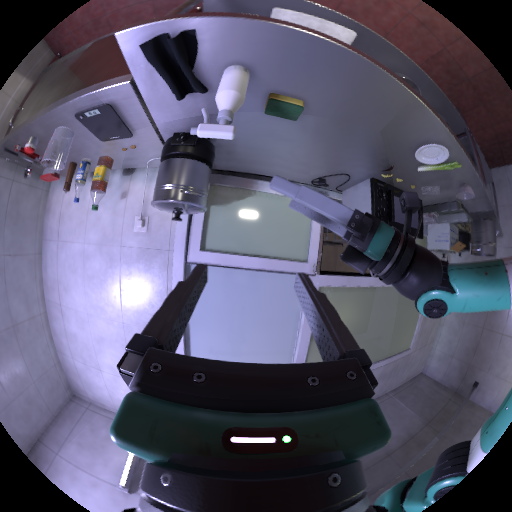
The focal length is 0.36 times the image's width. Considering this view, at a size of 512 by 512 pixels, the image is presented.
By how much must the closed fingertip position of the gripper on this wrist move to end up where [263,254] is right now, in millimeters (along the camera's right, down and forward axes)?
(41, -27, 741)

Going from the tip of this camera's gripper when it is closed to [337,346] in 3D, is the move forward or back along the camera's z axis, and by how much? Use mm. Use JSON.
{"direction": "back", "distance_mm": 89}

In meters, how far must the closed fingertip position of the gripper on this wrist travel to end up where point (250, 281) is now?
0.830

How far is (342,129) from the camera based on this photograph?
0.438 metres

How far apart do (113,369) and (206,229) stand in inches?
45.69

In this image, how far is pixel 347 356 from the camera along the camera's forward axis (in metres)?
0.070

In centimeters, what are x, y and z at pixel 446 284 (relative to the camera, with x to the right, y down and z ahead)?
(21.7, 3.2, 12.6)

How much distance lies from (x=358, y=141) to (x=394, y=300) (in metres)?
1.309

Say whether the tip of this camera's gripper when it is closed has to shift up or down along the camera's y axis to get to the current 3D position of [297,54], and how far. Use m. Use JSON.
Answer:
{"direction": "up", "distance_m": 0.427}

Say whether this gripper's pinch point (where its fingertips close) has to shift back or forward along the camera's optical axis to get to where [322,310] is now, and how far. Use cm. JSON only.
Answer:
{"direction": "back", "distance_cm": 5.9}

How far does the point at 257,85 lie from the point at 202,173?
0.354 metres

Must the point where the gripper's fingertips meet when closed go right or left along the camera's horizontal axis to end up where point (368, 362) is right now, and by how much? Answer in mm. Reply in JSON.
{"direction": "right", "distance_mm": 56}

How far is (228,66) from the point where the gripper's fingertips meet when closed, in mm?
453

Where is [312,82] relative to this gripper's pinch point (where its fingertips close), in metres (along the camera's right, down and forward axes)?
(0.136, -0.425, 0.111)

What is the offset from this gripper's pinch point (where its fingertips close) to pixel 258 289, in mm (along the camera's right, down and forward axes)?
(18, 165, 830)

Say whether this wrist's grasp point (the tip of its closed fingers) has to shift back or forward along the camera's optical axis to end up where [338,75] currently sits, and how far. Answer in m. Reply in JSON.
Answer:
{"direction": "forward", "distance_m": 0.068}

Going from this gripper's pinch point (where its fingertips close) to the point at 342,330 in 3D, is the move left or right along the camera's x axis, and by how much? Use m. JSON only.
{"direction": "right", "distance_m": 0.052}

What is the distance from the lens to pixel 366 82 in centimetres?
22.6

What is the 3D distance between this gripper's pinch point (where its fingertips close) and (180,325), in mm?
86

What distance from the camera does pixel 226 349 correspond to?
98.2 cm
